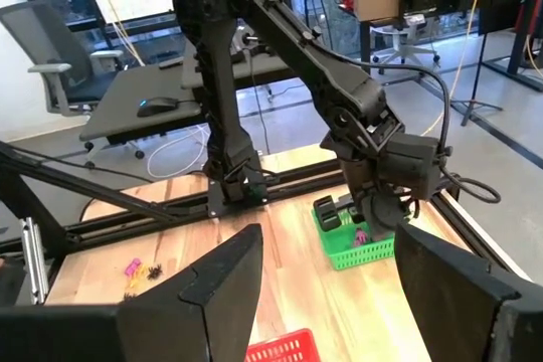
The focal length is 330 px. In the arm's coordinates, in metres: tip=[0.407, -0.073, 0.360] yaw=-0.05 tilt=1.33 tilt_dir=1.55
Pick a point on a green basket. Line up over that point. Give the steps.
Green basket: pixel (347, 256)
Where the gripper would land: below the image
Gap right in the image ≈ 0.016 m
Gap up in the image ≈ 0.274 m
Image right, in the arm's axes = (cos(yaw), sin(yaw)) = (cos(-0.05), sin(-0.05)) = (0.999, -0.050)
Image up, in the arm's axes = (-sin(yaw), cos(yaw)) = (0.050, 0.999)
Move = gap right × image right + gap up × image up = 0.016 × (0.999, -0.050) + 0.274 × (0.050, 0.999) = (0.030, 0.273) m
New position = tip + move = (0.407, -0.073) + (0.030, 0.273) = (0.437, 0.200) m
Distance to move = √(0.030² + 0.273²) = 0.275 m
Lined up before the move (within 0.02 m)? 0.275 ≥ 0.02, so no
